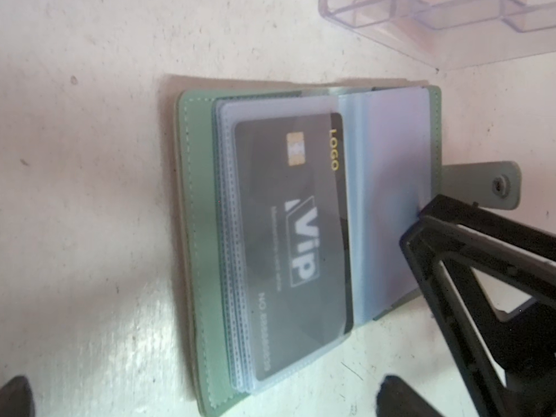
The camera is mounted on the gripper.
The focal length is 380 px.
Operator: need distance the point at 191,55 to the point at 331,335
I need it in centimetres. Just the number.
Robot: 12.5
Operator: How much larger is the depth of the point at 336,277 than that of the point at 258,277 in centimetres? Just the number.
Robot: 3.1
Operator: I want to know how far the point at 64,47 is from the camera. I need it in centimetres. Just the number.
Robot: 9.2
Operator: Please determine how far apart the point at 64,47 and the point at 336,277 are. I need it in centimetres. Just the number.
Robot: 13.5
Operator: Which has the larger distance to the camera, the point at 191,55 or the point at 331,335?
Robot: point at 331,335
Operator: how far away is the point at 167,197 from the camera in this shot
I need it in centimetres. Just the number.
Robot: 11.9
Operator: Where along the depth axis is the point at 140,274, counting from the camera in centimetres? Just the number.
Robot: 11.6
